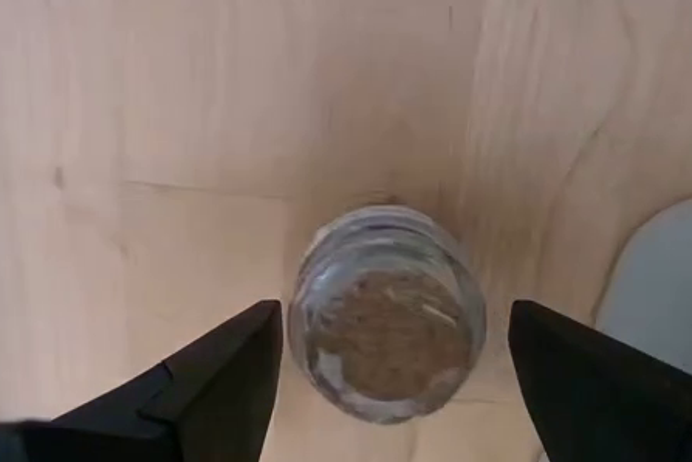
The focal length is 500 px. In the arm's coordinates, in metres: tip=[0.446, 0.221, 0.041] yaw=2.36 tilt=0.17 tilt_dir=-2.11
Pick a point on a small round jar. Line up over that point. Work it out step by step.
Small round jar: pixel (387, 344)
Where the gripper would land: (398, 327)
Gap right in the image: about -0.003 m
Gap up in the image: about 0.001 m
Image right, in the arm's axes = (cos(yaw), sin(yaw)) = (cos(2.36), sin(2.36)) = (-0.710, 0.704)
Image up, in the arm's axes = (-sin(yaw), cos(yaw)) = (-0.704, -0.710)
Move = gap right * image right + gap up * image up = -0.003 * (-0.710, 0.704) + 0.001 * (-0.704, -0.710) = (0.001, -0.003) m
Target = tip + move = (0.446, 0.221) + (0.001, -0.003) = (0.447, 0.218) m
Length of the move = sqrt(0.001^2 + (-0.003)^2) = 0.003 m
Lined up before the move (within 0.02 m)? 0.003 < 0.02, so yes
